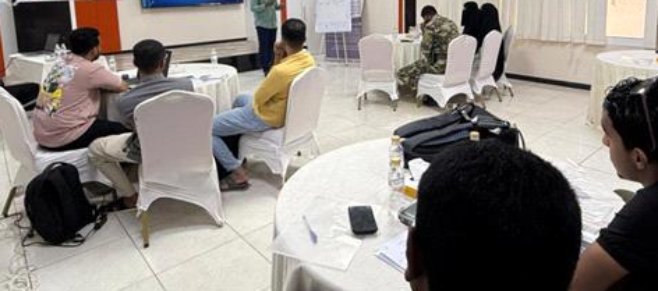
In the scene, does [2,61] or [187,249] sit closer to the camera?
[187,249]

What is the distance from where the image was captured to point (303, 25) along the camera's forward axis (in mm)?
3627

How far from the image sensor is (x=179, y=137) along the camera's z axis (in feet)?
9.64

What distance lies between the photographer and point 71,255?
9.66 ft

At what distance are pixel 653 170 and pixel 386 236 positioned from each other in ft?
2.25

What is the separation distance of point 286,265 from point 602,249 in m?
0.79

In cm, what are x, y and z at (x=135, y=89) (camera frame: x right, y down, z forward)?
(-111, -32, 318)

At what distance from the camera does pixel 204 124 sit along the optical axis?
297 centimetres

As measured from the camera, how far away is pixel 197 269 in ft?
9.03

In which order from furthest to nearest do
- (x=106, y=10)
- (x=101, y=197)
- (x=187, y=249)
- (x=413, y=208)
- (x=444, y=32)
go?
(x=106, y=10) → (x=444, y=32) → (x=101, y=197) → (x=187, y=249) → (x=413, y=208)

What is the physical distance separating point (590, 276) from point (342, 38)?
9.31 metres

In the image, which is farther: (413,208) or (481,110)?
(481,110)

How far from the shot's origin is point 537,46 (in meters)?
7.45

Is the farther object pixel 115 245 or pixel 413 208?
pixel 115 245

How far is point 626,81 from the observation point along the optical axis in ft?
3.92

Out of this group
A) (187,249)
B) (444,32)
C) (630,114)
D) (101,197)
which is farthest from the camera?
(444,32)

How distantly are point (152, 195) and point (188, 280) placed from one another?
24.6 inches

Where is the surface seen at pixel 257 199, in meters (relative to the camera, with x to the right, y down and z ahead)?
(-0.47, 0.36, 3.61)

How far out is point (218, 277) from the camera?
2666 millimetres

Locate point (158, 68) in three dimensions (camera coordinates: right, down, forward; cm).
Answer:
(-101, -45, 327)

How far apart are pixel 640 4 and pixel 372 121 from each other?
360cm

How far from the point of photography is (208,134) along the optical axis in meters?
3.03

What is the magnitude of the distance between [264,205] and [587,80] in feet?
17.1
